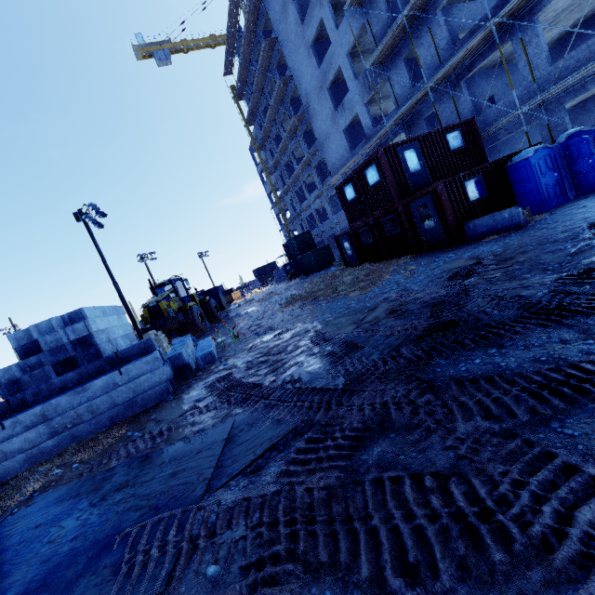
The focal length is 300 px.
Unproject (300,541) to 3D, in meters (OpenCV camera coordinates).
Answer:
(0.02, 1.72, 2.10)

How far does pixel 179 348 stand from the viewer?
984cm

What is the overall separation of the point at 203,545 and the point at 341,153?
105ft

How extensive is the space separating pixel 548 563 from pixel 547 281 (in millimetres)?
4914

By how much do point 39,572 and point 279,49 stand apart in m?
41.4

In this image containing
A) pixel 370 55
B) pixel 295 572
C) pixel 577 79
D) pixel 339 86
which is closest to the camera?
pixel 295 572

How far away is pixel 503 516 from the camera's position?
1.74 meters

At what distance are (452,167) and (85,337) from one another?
54.9ft

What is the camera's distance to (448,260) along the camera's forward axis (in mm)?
9695

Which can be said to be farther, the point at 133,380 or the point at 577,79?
the point at 577,79

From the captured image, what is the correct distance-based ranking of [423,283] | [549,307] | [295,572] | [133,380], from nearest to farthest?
[295,572] → [549,307] → [133,380] → [423,283]

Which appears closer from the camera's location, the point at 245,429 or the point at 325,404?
the point at 325,404

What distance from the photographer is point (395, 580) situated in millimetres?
1651

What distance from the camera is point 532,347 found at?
3414mm

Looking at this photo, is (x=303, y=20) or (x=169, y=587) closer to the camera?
(x=169, y=587)

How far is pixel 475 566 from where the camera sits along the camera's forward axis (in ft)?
5.21

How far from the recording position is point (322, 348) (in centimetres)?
634

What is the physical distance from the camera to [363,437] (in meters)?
3.17

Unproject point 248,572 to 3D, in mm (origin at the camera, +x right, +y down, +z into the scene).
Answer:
(-335, 1887, 2043)

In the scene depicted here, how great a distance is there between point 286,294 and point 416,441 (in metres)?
20.4

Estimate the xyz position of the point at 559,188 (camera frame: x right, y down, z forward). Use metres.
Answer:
(9.95, -4.15, 11.31)

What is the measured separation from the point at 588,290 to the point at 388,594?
464 cm

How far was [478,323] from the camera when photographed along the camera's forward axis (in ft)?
15.3
